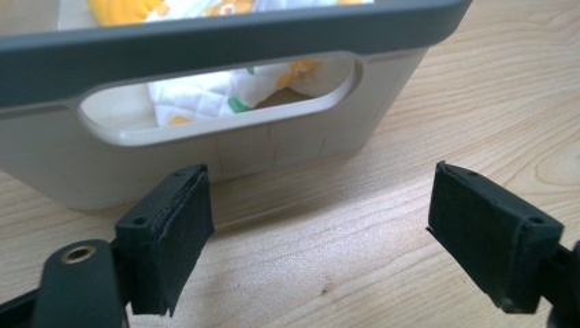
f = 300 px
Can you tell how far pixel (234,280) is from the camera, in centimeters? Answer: 12.7
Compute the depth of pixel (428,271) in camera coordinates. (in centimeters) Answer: 13.6
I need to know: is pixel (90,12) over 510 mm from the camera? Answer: Nope
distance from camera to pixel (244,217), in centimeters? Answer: 14.2
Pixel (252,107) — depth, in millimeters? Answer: 148
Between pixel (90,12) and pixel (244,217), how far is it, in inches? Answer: 7.3
